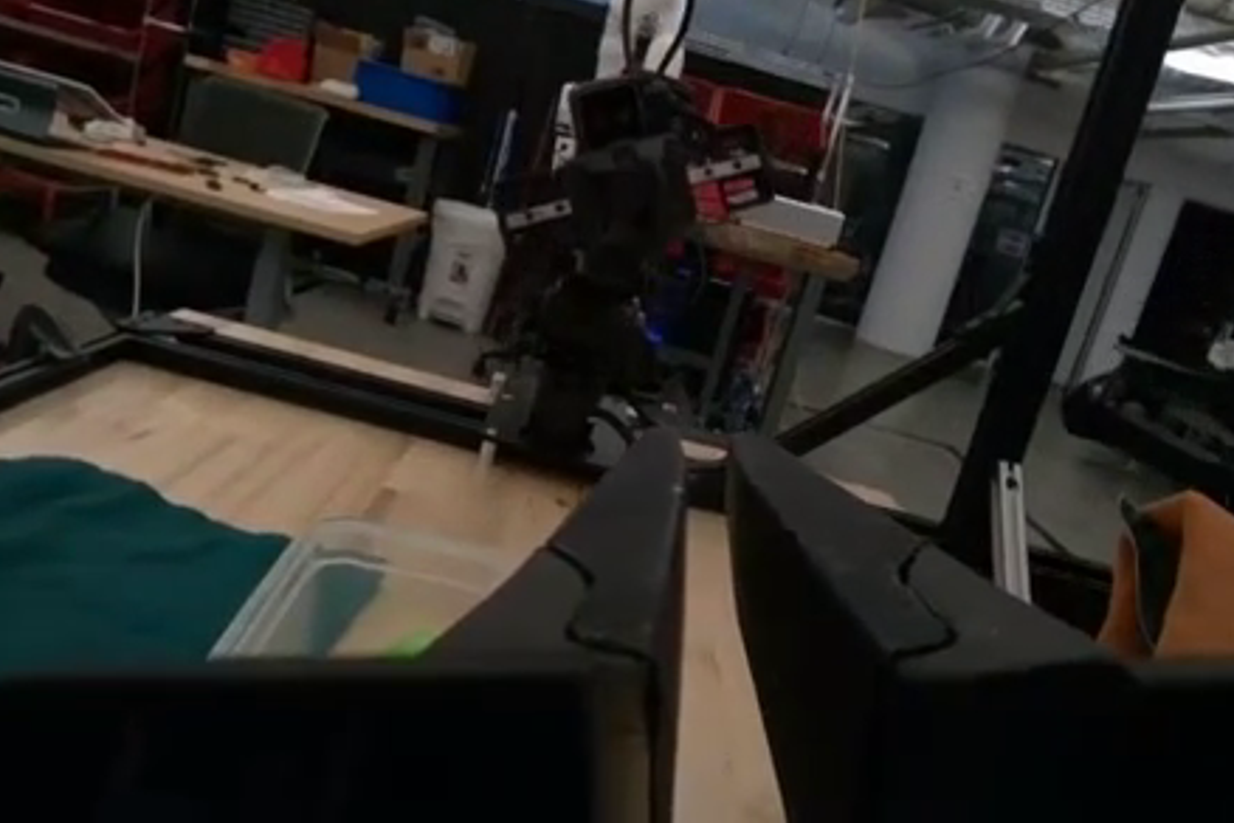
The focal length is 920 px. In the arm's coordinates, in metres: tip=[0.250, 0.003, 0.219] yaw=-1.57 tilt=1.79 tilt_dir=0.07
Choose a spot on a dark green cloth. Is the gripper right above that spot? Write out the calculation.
Dark green cloth: at (38, 570)
Going straight down, the gripper lands: below the picture
Offset right in the picture ≈ -0.238 m
Offset up in the picture ≈ 0.309 m
Picture right, in the arm's axes = (cos(yaw), sin(yaw)) = (cos(-1.57), sin(-1.57)) = (0.001, -1.000)
Picture up, in the arm's axes = (-sin(yaw), cos(yaw)) = (1.000, 0.001)
Move = offset right · picture right + offset up · picture up = -0.238 · (0.001, -1.000) + 0.309 · (1.000, 0.001) = (0.309, 0.238) m
Target = tip + move = (0.250, 0.003) + (0.309, 0.238) = (0.559, 0.241) m
Distance to move = √(0.309² + 0.238²) = 0.390 m
Lined up (within 0.02 m)? 0.390 ≥ 0.02, so no
